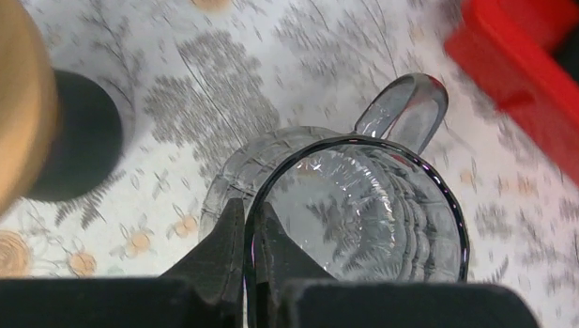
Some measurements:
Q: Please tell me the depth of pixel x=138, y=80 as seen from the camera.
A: 27.8 centimeters
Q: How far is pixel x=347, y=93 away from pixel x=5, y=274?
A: 27.2 centimeters
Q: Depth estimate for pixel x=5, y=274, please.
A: 26.6 centimeters
